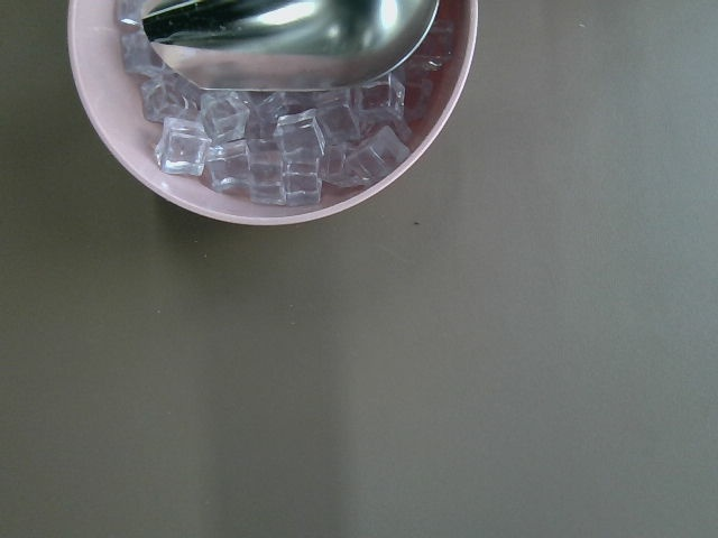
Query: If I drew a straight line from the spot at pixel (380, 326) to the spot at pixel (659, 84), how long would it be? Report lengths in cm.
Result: ~23.8 centimetres
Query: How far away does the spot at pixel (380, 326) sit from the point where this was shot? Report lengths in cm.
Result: ~34.5 centimetres
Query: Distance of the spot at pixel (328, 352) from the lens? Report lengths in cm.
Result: ~34.7 centimetres
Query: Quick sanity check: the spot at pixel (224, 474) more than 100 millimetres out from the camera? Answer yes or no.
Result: yes
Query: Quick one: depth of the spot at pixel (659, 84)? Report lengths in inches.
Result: ~13.1 inches
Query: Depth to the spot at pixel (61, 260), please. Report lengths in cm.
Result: ~35.9 centimetres
